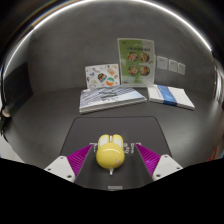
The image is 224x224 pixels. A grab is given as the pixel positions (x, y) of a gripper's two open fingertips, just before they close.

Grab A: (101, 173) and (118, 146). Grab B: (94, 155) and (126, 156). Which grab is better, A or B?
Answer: B

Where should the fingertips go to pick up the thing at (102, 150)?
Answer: [[93, 154], [128, 154]]

